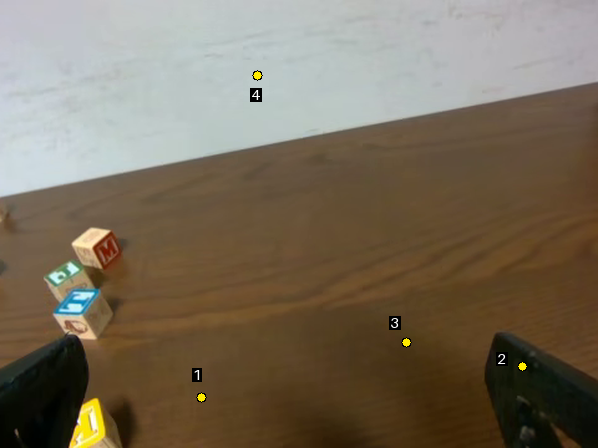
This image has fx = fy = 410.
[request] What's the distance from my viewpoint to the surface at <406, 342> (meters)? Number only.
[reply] 0.293
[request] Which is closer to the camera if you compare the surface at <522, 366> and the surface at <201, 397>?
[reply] surface at <522, 366>
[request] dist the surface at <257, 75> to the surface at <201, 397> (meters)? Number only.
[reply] 0.418
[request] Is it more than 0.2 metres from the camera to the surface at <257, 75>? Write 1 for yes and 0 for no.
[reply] 1
